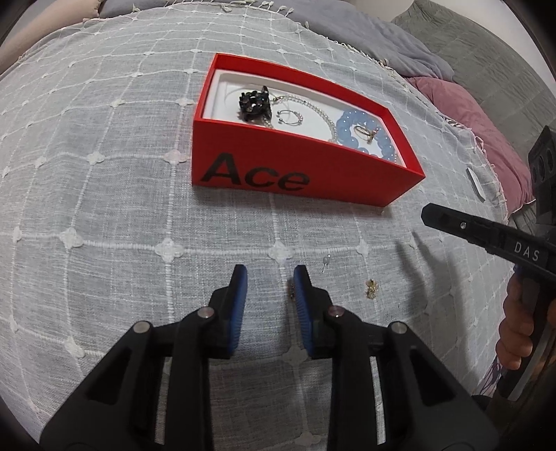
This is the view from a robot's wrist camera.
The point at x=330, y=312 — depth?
roughly 7.7 cm
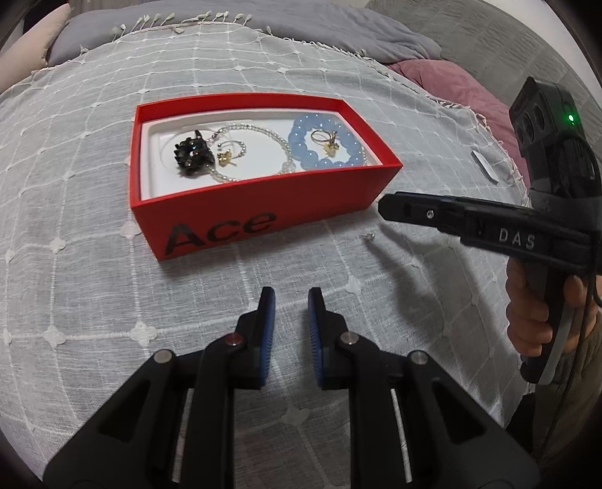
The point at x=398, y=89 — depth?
roughly 37.3 cm
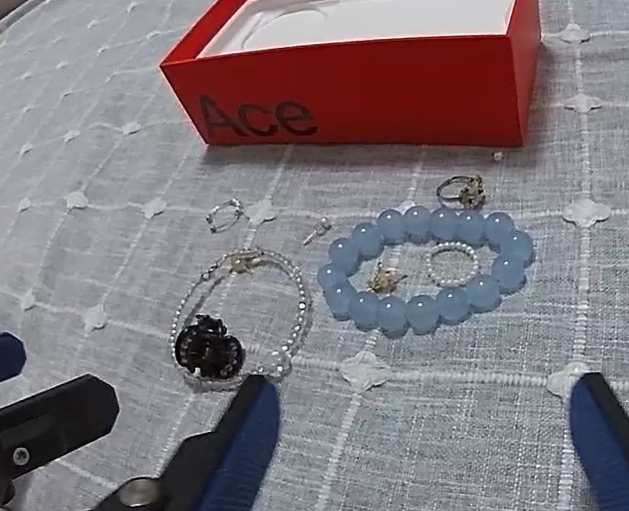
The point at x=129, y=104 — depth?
roughly 38.4 cm
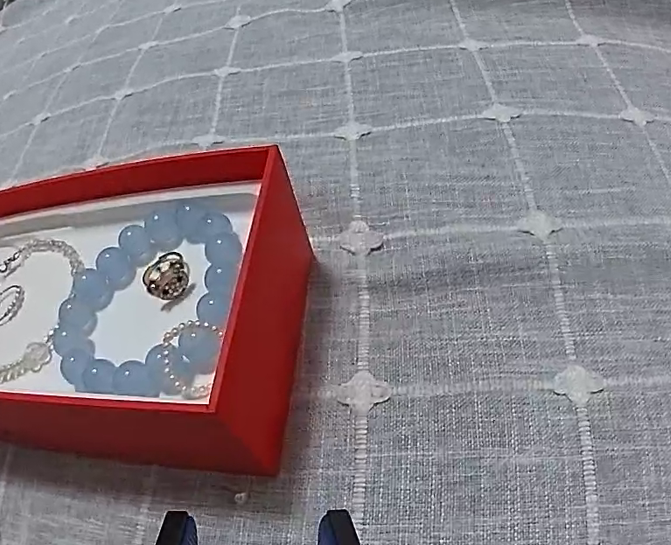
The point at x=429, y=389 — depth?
roughly 17.1 cm
